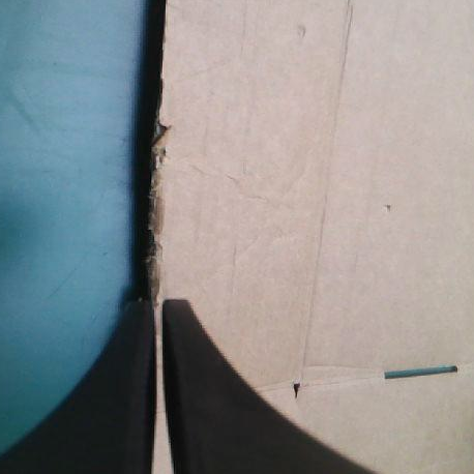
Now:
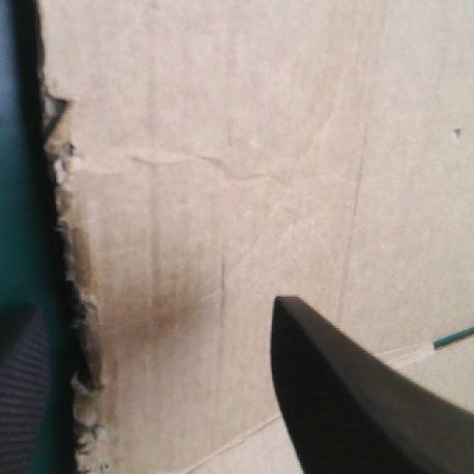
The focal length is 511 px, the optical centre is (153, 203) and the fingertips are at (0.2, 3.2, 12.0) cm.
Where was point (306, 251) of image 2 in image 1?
[287, 259]
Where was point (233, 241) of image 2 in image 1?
[242, 234]
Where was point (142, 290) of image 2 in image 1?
[187, 247]
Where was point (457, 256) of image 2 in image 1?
[397, 301]
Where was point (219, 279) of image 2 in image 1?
[232, 257]
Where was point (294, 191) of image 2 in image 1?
[280, 215]
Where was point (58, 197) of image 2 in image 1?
[153, 177]
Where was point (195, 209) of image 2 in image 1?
[221, 206]
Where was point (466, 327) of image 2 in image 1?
[410, 368]
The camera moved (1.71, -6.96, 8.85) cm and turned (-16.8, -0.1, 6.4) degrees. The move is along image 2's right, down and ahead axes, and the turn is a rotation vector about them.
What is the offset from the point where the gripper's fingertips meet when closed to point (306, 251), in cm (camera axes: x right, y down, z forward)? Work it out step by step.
In image 1: (287, 259)
Lens distortion: small
Corrected for the turn = (287, 259) rotated by (16.8, 0.1, -6.4) degrees = (287, 92)
Parallax in y = 92 - 251 = -159 px
Pixels from centre = 92 - 203 = -111 px
Depth = (focal length × move down - pixels from centre × move ahead) / parallax = (511 × (-6.96) - (-111) × 8.85) / (-159) = (-3556.56 - (-982.35)) / (-159) = -2574.21 / (-159) = 16.2 cm
Right of the camera = (x - centre x) × depth / focal length = (306 - 153) × 16.2 / 511 = 4.9 cm
Down from the camera = (y - centre y) × depth / focal length = (251 - 203) × 16.2 / 511 = 1.5 cm
From the fingertips = (right, down, depth) - fingertips = (4.9, 1.5, 16.2) - (0.2, 3.2, 12.0) = (4.7, -1.7, 4.2) cm
Would the fingertips close on that exact spot? no
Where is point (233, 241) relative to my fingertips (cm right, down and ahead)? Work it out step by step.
In image 1: (242, 234)
Lens distortion: small
Corrected for the turn = (242, 234) rotated by (16.8, 0.1, -6.4) degrees = (240, 72)
Parallax in y = 72 - 241 = -169 px
Pixels from centre = 72 - 203 = -131 px
Depth = (focal length × move down - pixels from centre × move ahead) / parallax = (511 × (-6.96) - (-131) × 8.85) / (-169) = (-3556.56 - (-1159.35)) / (-169) = -2397.21 / (-169) = 14.2 cm
Right of the camera = (x - centre x) × depth / focal length = (233 - 153) × 14.2 / 511 = 2.2 cm
Down from the camera = (y - centre y) × depth / focal length = (241 - 203) × 14.2 / 511 = 1.1 cm
From the fingertips = (right, down, depth) - fingertips = (2.2, 1.1, 14.2) - (0.2, 3.2, 12.0) = (2.0, -2.1, 2.2) cm
Would the fingertips close on that exact spot? no
